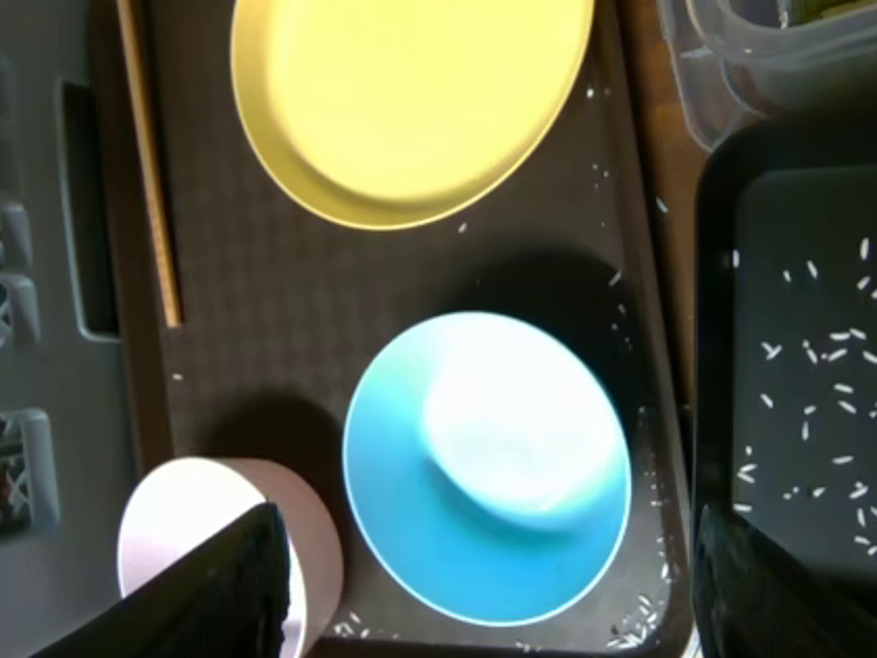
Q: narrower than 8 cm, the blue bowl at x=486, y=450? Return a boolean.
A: False
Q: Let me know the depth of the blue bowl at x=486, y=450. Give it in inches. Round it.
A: Estimated at 12 in.
